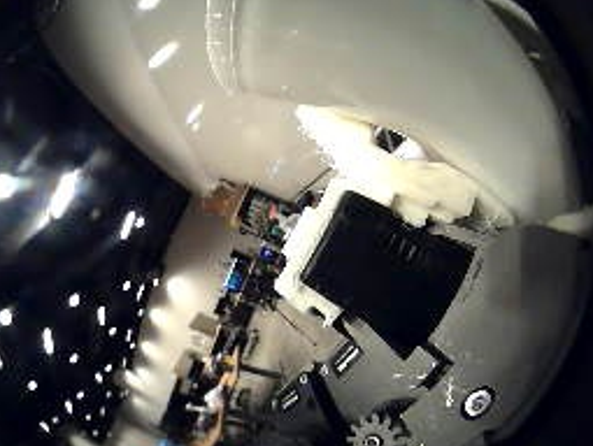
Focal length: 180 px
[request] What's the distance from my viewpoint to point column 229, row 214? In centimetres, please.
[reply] 209.2
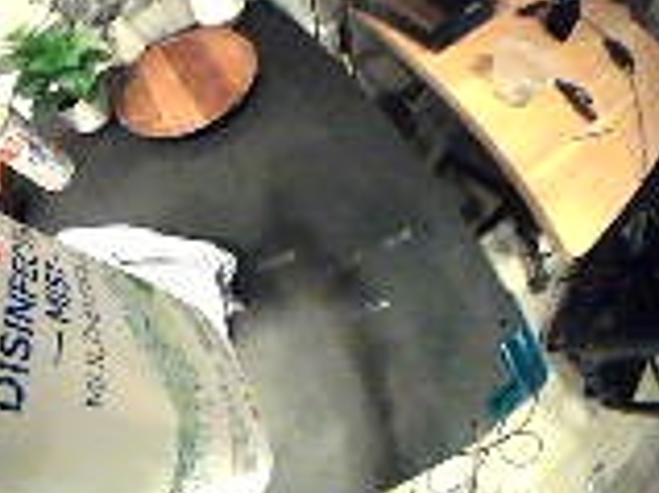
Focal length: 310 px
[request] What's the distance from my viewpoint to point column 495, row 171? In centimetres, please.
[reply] 131.6
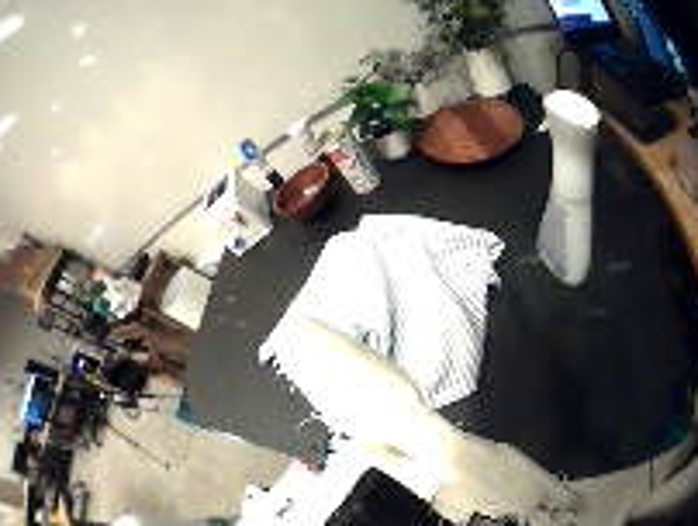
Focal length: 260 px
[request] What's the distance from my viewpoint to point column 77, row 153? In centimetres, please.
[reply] 79.2
